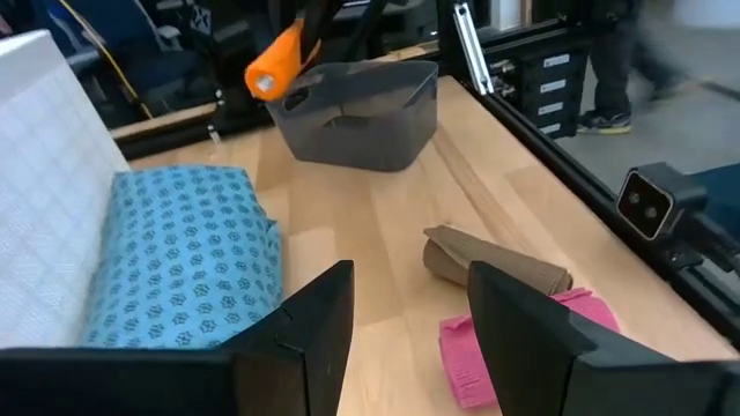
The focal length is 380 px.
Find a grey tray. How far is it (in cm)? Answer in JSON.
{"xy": [354, 110], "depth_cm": 55.0}
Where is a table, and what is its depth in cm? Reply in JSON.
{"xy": [359, 214], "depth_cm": 48.7}
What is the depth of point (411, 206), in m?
0.485
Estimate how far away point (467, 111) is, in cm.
69.3
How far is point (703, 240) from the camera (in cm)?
30.2
